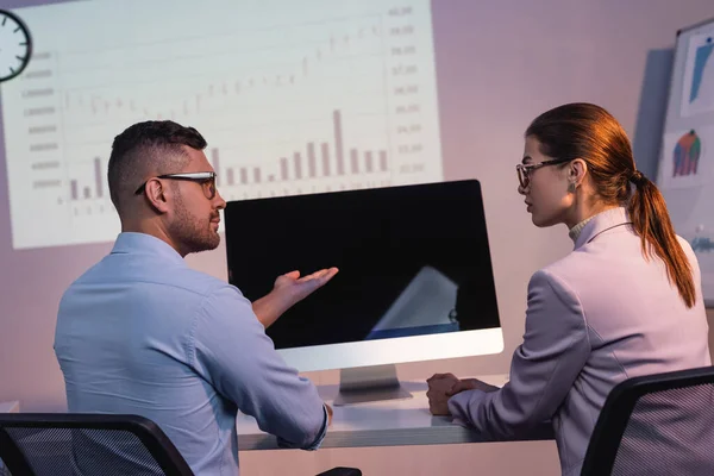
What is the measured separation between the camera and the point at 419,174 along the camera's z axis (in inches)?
130

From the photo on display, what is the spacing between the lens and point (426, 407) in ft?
6.72

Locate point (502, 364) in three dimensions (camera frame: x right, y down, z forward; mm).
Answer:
(598, 520, 3367)

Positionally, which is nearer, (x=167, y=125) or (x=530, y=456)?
(x=167, y=125)

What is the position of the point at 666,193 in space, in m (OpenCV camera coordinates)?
(1.16, -0.17, 3.07)

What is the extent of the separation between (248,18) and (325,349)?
67.1 inches

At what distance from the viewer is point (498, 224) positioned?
3338 mm

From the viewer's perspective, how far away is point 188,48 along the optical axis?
11.1ft

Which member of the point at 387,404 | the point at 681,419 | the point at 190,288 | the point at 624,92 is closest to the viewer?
the point at 681,419

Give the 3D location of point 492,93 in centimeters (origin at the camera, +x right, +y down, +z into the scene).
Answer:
(54, -58, 330)

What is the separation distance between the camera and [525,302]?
3303 millimetres

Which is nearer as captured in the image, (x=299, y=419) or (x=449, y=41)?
(x=299, y=419)

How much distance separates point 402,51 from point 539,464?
178 centimetres

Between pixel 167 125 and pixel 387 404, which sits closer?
pixel 167 125

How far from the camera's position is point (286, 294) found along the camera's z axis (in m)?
2.09

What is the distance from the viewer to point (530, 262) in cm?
333

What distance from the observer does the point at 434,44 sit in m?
3.31

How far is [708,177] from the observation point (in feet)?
9.57

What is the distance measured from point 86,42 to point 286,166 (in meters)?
1.00

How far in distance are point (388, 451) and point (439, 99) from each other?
148 cm

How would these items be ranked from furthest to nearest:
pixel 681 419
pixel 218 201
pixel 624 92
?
pixel 624 92 > pixel 218 201 > pixel 681 419

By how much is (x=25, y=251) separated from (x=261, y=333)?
246cm

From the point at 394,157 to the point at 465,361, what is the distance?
883mm
